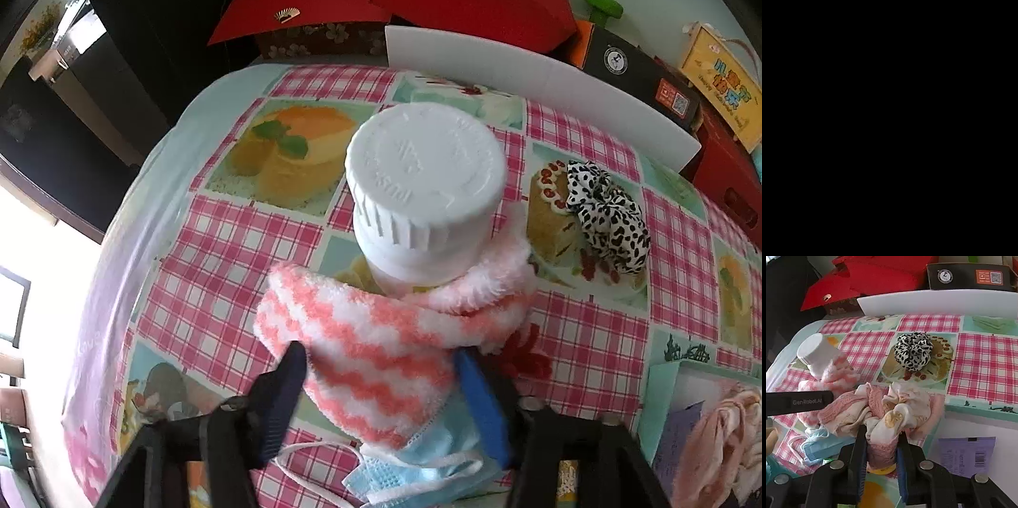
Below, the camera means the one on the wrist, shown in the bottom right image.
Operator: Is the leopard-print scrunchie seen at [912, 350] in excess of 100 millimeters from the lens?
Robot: yes
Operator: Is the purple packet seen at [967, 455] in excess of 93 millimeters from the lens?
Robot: yes
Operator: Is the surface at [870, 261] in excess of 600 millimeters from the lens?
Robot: no
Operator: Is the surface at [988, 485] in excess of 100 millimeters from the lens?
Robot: no
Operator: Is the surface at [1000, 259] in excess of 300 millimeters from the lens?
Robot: yes
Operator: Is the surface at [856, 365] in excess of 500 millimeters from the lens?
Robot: no
